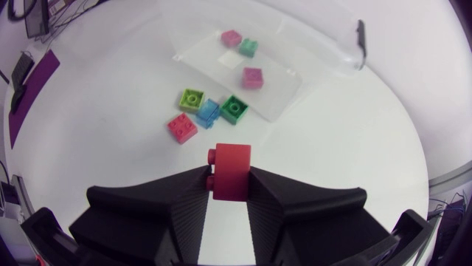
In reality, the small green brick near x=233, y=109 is 1.3 in wide.
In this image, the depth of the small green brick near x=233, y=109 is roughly 10.1 in.
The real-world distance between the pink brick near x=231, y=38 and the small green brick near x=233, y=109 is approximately 4.5 in.
